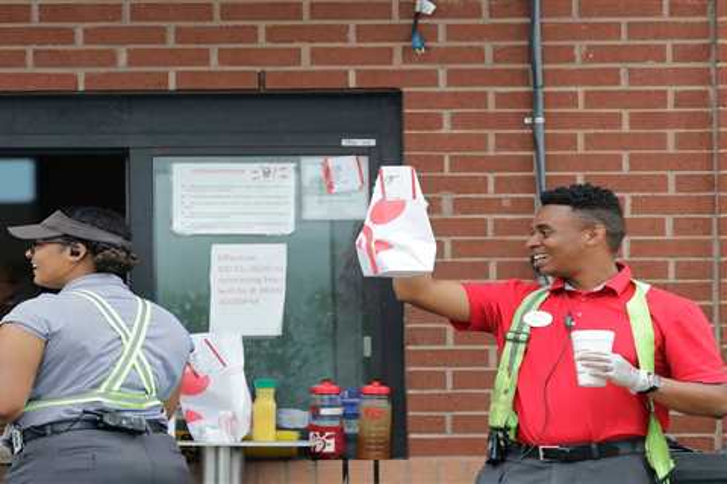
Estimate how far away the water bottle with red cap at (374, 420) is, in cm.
1025.6
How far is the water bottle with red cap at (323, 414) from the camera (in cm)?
1040.2
